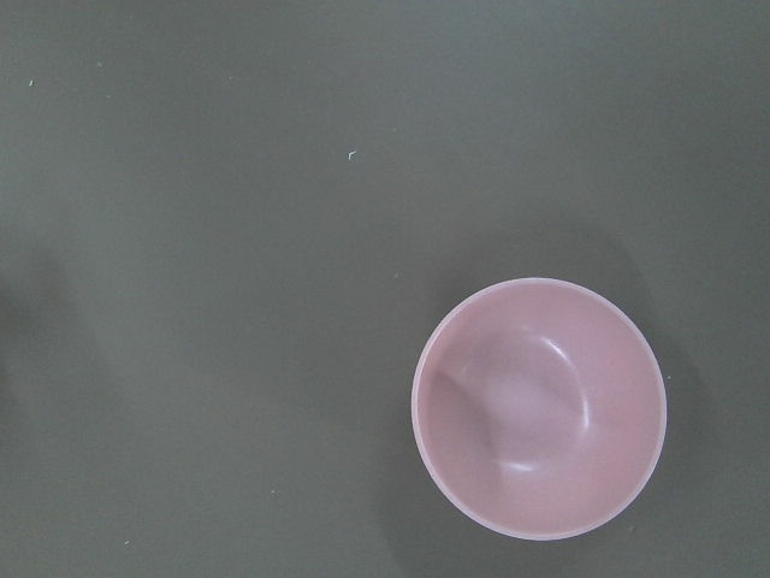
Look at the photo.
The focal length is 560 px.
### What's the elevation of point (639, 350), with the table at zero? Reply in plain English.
Its height is 1.7 inches.

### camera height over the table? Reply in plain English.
It's 13.8 inches up.

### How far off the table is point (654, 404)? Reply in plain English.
It's 1.7 inches up.

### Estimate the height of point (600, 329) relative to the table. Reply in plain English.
Its height is 1.2 inches.

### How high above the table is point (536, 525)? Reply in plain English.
It's 1.5 inches up.

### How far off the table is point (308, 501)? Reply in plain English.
Its height is 0.0 inches.

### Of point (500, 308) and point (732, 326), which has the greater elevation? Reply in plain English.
Point (500, 308) is higher.

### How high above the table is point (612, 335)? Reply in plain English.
It's 1.4 inches up.

